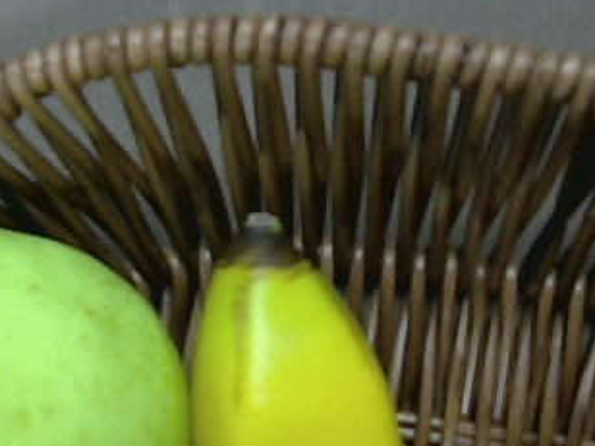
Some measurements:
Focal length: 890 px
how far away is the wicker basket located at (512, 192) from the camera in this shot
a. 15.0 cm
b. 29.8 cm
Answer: a.
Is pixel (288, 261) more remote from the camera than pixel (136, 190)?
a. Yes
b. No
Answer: b.
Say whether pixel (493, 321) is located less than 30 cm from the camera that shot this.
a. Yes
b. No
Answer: a.
